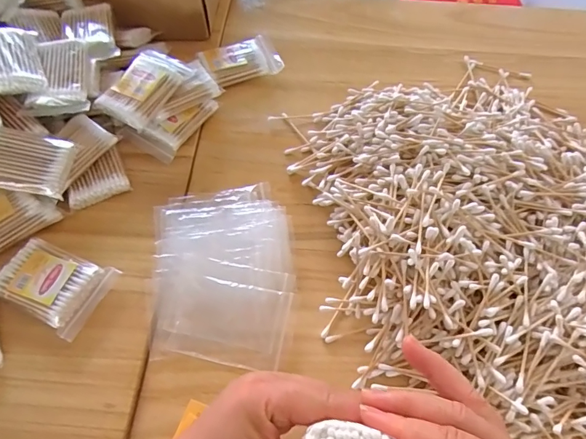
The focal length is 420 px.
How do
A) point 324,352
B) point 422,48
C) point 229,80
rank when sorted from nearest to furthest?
point 324,352 → point 229,80 → point 422,48

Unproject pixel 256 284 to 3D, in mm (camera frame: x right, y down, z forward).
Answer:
(-31, 55, 354)

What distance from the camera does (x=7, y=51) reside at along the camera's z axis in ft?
1.286

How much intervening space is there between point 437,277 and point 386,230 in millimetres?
54

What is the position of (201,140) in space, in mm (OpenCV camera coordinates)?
(-99, -85, 453)

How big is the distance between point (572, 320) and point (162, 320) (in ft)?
1.063

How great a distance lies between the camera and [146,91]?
417mm

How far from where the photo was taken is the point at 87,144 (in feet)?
1.299

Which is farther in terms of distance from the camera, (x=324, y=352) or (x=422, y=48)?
(x=422, y=48)

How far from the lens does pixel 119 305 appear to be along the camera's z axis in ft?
1.158

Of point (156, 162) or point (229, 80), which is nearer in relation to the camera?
point (156, 162)

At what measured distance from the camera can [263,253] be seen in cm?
36.7

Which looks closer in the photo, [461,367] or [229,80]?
[461,367]

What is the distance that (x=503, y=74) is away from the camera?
49.3 centimetres

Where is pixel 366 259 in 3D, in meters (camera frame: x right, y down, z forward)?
(0.061, 0.034, 0.349)

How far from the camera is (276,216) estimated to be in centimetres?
38.6

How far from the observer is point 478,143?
1.298 feet

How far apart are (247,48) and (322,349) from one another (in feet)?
1.149

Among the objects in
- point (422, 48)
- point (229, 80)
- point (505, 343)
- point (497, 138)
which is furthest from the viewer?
point (422, 48)

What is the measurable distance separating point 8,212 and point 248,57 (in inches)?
11.57

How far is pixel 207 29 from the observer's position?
51.8cm

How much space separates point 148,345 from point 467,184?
30.3 centimetres

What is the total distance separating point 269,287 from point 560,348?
0.745 feet
